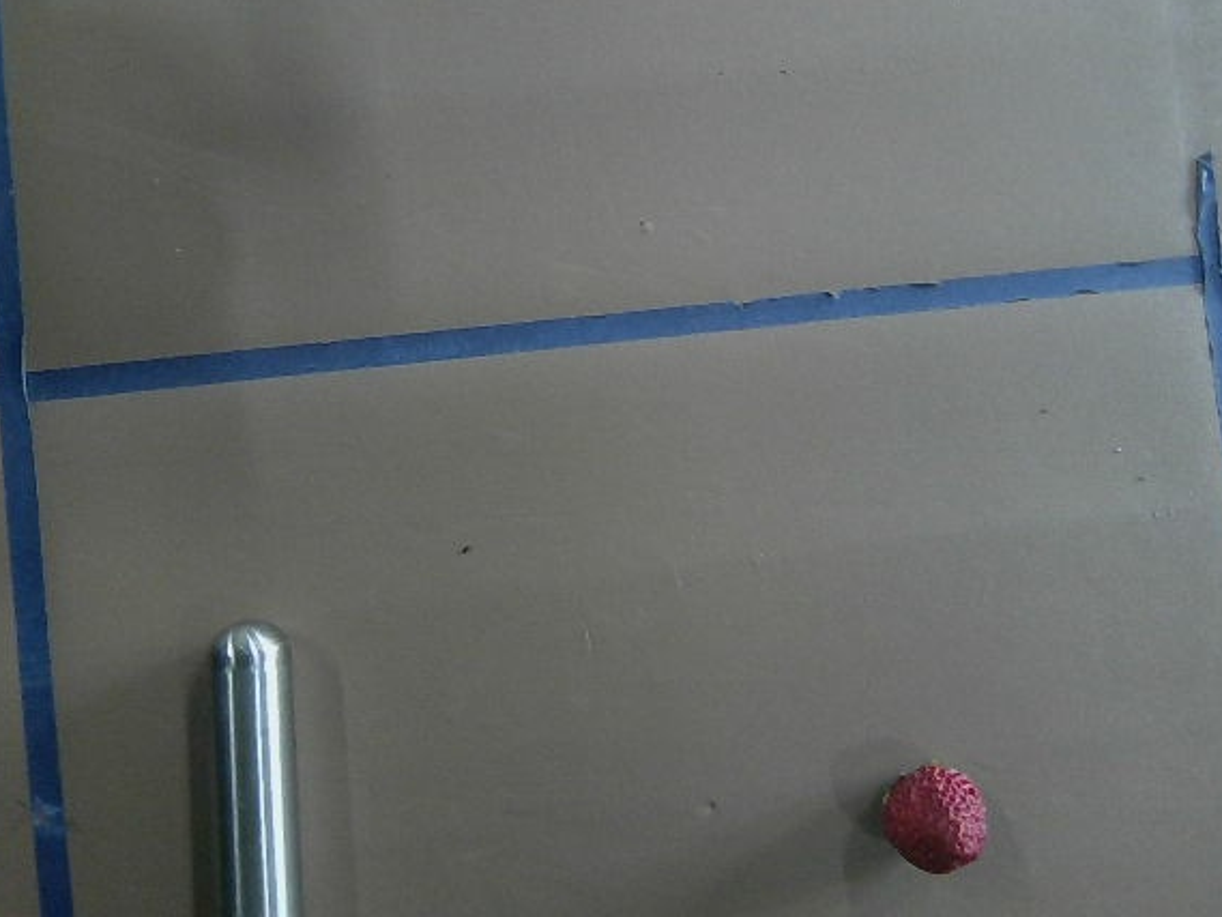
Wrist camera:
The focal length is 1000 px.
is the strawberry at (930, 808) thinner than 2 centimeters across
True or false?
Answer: false
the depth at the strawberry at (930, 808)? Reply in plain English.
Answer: The z-distance from the camera to the strawberry at (930, 808) is 30.3 centimeters.
